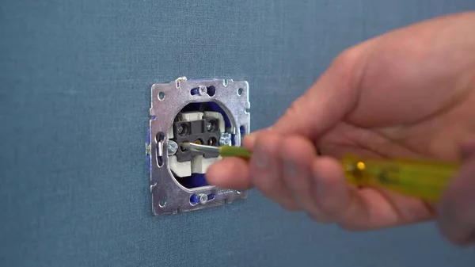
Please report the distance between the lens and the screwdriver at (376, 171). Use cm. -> 43.9 centimeters or so.
